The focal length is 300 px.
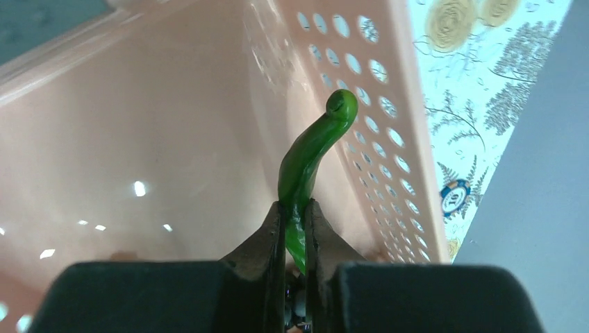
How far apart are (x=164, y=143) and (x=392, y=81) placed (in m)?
0.113

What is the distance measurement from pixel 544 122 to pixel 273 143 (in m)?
0.264

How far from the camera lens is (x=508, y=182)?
0.304 m

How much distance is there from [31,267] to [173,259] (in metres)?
0.070

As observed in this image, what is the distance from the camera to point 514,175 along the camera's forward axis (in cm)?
30.1

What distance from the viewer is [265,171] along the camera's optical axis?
0.605ft

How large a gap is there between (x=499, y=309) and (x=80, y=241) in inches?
7.55

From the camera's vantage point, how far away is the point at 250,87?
15.7 centimetres

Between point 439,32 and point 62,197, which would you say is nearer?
point 62,197

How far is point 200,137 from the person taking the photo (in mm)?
159

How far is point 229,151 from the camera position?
0.169m

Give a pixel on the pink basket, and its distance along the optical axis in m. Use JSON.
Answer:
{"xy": [139, 104], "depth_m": 0.141}

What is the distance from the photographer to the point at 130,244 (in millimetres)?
173

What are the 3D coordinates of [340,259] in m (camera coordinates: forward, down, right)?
(0.078, 0.023, 0.011)

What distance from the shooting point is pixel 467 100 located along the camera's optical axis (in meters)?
0.225

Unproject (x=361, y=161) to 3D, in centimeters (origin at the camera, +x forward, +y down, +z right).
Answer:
(17.7, -0.5, 3.8)

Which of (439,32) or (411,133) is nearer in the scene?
(411,133)

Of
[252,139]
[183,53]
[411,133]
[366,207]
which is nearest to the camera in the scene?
[411,133]
